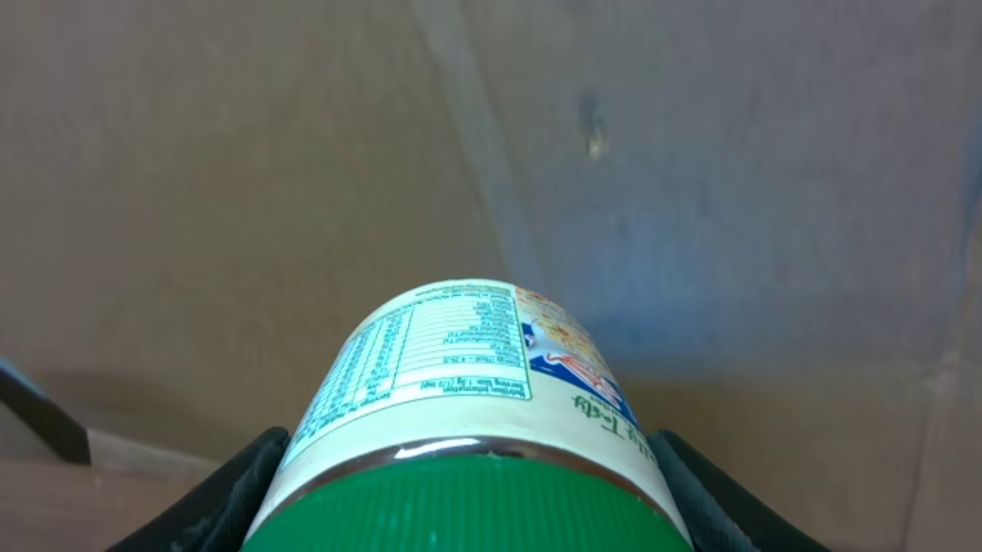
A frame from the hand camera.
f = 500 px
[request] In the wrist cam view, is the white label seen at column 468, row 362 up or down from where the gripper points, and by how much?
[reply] up: 25 mm
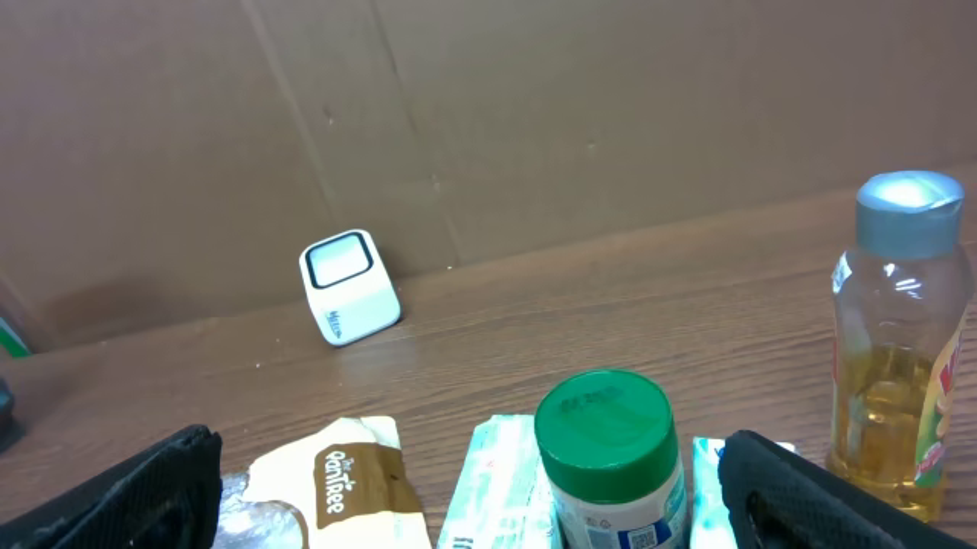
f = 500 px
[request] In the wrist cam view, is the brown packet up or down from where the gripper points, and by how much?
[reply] down: 191 mm
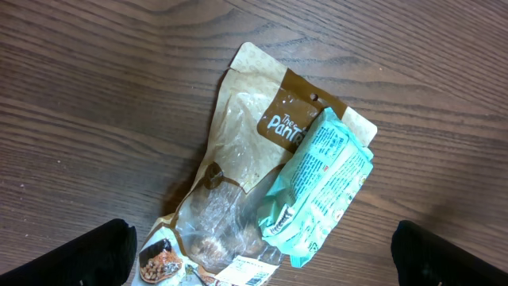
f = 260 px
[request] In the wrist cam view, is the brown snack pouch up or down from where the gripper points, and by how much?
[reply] up: 8 mm
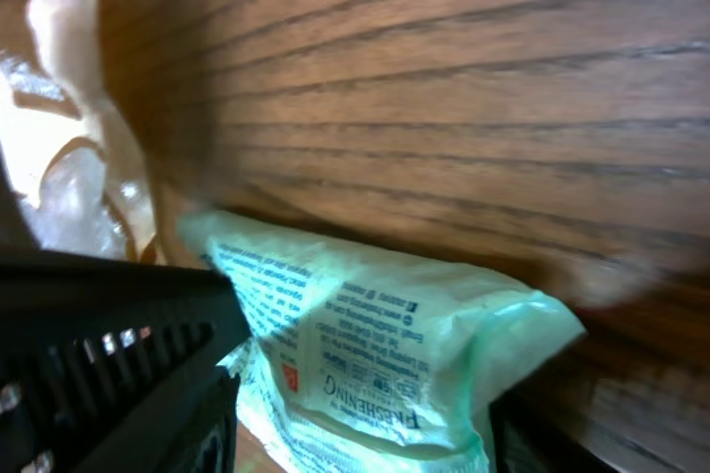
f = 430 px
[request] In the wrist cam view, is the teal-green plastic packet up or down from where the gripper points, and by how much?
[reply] up: 23 mm
